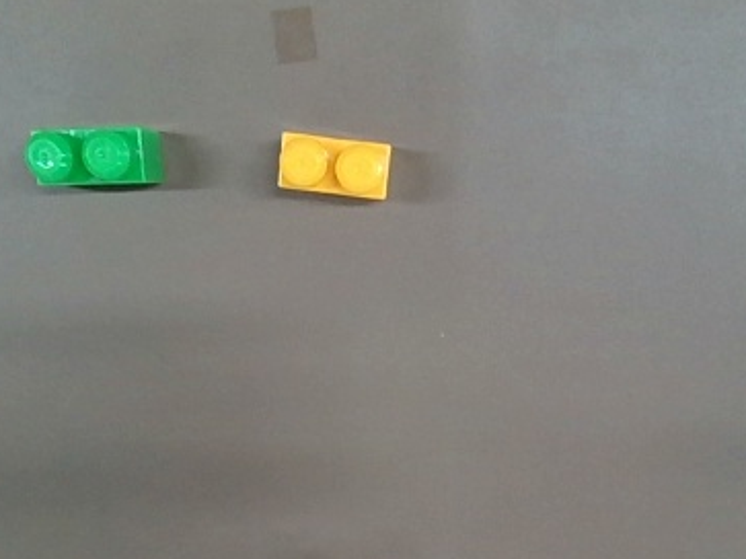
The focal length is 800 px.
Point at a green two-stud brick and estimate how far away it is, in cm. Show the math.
Location: (85, 155)
Edges: (25, 158), (161, 154)
Span in the image = sqrt((161 - 25)^2 + (158 - 154)^2) = 136 px
Actual span: about 7.4 cm
Depth = focal length * actual span / span in the image = 800 * 7.4 / 136 = 43.5 cm
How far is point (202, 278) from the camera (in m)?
0.505
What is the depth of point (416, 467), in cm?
53.9
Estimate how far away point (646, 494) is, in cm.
54.4
